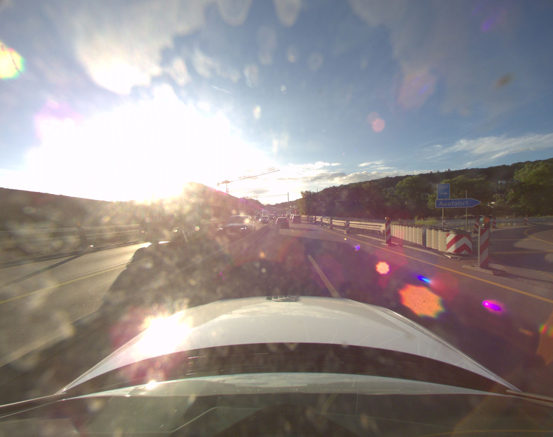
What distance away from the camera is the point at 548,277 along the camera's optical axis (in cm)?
496

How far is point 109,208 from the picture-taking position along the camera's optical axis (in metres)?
24.5

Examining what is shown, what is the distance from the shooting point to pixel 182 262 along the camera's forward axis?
24.0 ft

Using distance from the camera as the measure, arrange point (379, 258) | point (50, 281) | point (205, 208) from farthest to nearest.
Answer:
point (205, 208)
point (379, 258)
point (50, 281)

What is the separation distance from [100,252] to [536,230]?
123 feet

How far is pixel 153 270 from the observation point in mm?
6147

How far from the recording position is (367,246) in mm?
10489

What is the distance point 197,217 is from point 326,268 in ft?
34.4

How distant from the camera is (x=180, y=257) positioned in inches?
324

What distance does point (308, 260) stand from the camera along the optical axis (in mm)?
7278

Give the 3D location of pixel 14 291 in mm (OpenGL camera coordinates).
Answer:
(-5816, -1598, -4524)

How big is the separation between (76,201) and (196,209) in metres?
17.1

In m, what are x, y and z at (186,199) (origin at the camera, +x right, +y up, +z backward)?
(-6.53, 1.23, -14.35)

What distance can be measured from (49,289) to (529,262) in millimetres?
13446

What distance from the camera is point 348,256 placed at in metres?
7.89

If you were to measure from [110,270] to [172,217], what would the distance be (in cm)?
569

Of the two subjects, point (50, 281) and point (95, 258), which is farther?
point (95, 258)

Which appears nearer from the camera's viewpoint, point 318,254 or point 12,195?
point 318,254

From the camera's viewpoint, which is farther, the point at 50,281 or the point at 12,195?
the point at 12,195

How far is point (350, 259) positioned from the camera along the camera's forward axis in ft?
23.9

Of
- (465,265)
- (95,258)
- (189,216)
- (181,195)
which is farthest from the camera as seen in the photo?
(181,195)

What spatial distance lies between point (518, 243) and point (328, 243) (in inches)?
451

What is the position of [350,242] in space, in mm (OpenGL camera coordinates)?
(4110, -1444, -12157)
